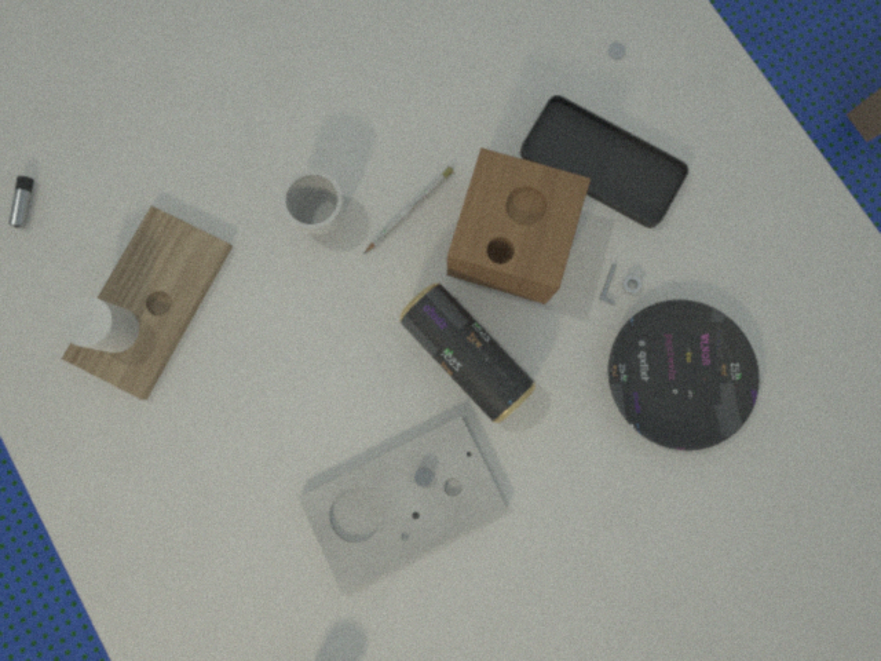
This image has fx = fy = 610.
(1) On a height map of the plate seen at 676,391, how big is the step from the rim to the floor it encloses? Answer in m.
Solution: 0.012
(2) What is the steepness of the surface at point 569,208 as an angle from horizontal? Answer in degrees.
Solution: 0
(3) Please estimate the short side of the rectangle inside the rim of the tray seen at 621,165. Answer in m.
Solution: 0.070
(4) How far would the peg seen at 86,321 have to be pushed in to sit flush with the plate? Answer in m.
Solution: 0.049
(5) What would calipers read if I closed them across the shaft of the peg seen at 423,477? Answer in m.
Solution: 0.017
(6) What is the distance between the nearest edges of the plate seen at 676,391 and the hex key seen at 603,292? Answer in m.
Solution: 0.022
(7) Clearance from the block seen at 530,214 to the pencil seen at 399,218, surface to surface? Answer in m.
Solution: 0.023
